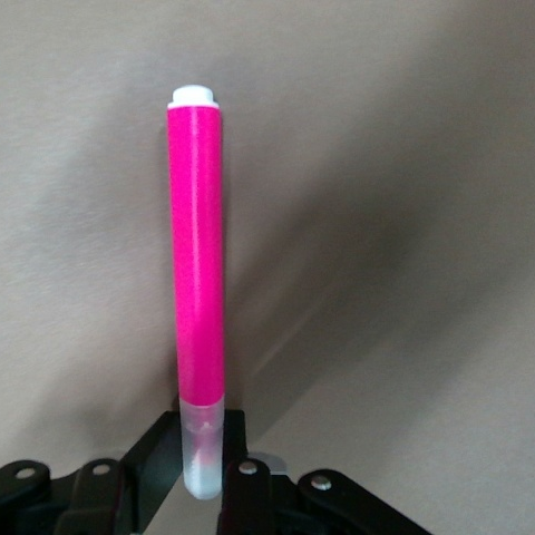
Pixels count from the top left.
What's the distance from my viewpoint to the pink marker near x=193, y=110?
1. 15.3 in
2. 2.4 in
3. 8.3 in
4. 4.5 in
4.
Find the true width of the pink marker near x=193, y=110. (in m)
0.014 m
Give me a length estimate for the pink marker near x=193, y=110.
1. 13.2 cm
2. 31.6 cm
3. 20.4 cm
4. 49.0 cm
1.
